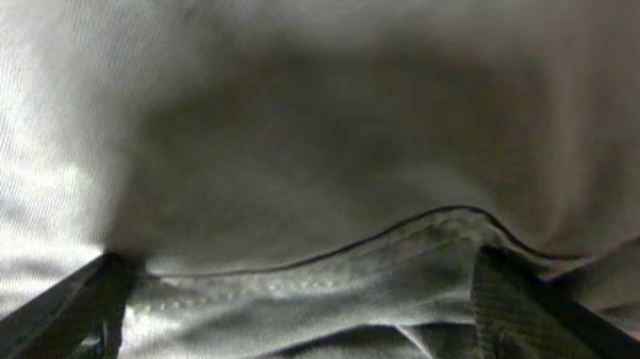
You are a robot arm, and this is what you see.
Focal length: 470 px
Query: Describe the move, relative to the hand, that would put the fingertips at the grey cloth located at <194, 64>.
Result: 0.020 m to the left, 0.042 m up and 0.018 m forward, gripper frame.
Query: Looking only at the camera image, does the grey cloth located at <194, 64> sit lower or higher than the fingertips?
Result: The grey cloth located at <194, 64> is higher in the camera image.
